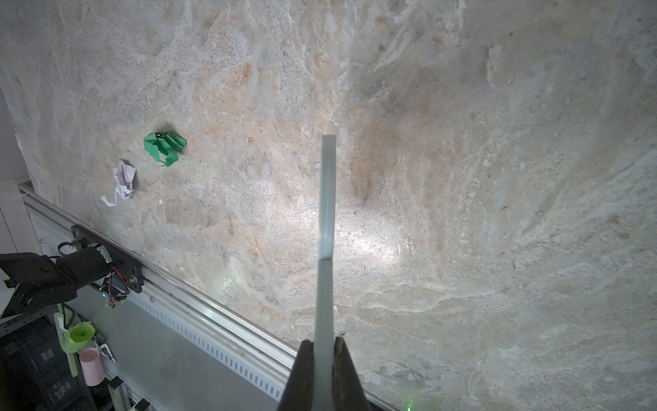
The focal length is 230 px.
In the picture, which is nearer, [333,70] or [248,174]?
[333,70]

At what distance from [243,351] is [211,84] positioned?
373 mm

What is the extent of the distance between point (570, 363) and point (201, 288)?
46.2cm

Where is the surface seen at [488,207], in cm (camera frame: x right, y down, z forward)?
(14.3, -1.2, 19.2)

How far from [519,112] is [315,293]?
0.831 feet

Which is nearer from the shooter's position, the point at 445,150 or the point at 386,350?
the point at 445,150

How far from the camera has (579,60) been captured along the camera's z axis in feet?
0.484

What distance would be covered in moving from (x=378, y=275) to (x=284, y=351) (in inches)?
7.92

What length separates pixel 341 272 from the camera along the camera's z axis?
0.885 feet

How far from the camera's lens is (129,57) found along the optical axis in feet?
0.952

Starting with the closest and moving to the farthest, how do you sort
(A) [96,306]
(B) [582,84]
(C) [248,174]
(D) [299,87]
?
1. (B) [582,84]
2. (D) [299,87]
3. (C) [248,174]
4. (A) [96,306]

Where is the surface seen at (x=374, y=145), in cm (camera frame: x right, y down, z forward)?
(5.3, -6.5, 21.1)

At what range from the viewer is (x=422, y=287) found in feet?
0.777

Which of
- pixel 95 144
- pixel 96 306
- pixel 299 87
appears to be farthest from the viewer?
pixel 96 306

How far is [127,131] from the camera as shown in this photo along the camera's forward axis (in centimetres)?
33.9

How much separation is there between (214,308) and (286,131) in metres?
0.305

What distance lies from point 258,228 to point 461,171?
0.228 meters

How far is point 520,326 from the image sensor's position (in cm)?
21.1

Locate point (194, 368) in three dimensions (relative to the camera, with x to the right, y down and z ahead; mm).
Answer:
(-255, 284, 482)

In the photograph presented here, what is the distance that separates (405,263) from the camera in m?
0.236

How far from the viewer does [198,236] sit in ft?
1.150

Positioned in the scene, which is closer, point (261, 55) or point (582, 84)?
point (582, 84)

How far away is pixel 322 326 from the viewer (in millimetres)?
87
